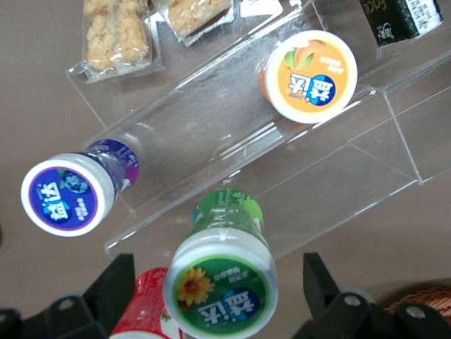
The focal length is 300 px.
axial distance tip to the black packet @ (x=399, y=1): 5.9 cm.
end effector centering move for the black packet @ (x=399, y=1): 11.5 cm to the right and 14.9 cm up.
